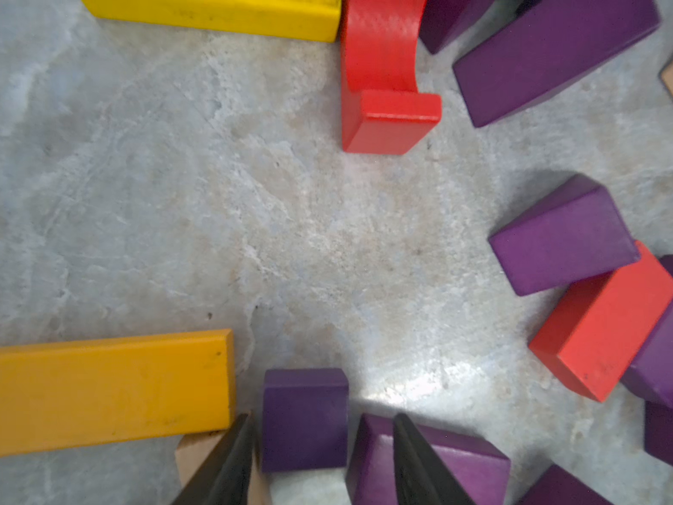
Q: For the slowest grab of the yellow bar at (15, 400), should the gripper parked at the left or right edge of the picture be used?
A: Right.
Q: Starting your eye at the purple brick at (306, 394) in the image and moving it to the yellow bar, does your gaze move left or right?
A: Left.
